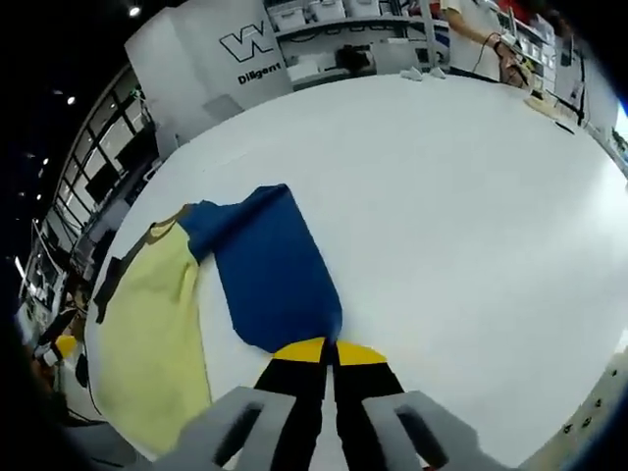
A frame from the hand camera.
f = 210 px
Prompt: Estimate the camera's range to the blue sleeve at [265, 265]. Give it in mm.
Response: Roughly 193 mm.

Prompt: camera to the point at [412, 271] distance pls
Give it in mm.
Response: Roughly 162 mm.

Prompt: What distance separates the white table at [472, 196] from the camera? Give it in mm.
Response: Roughly 190 mm.

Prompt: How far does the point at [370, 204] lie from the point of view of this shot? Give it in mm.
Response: Roughly 217 mm.

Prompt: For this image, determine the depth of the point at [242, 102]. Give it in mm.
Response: Roughly 1920 mm.

